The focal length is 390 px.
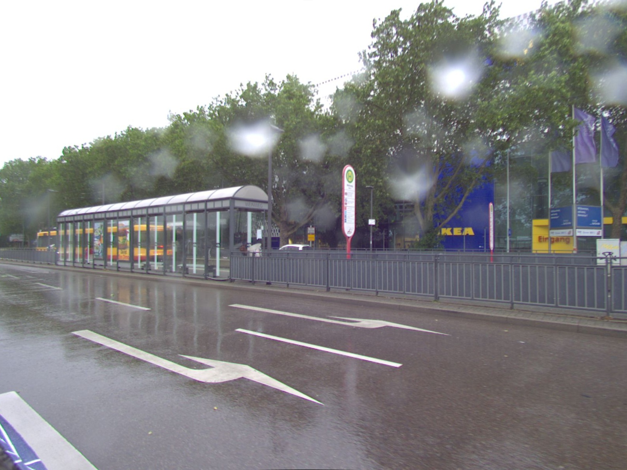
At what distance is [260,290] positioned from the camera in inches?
417

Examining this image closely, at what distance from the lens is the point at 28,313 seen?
8.21 m

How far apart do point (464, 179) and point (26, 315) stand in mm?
28664

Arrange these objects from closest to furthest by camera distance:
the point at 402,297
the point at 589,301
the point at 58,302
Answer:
the point at 589,301 → the point at 402,297 → the point at 58,302

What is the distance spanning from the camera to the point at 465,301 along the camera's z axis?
307 inches

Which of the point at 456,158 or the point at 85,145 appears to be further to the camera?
the point at 85,145

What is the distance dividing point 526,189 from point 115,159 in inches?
2068

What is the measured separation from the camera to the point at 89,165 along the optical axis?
200ft

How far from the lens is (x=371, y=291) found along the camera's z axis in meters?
8.98

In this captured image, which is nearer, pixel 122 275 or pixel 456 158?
pixel 122 275

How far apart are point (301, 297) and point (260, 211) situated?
5469mm

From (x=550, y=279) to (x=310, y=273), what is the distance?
5.43 m

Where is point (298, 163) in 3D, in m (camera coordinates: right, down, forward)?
(-1.56, -6.95, 39.34)

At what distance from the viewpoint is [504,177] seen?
115 feet

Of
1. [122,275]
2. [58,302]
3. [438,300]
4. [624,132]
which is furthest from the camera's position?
[624,132]

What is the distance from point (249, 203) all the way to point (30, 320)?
275 inches

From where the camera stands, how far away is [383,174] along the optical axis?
29.3m

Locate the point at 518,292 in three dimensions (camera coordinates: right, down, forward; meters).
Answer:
(3.69, 1.01, 7.07)

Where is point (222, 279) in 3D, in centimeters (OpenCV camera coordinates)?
(-321, 152, 1378)

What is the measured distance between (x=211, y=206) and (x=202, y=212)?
181cm

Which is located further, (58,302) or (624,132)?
(624,132)

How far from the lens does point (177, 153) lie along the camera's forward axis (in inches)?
1616

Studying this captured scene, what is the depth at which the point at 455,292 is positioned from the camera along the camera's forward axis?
7.77 m
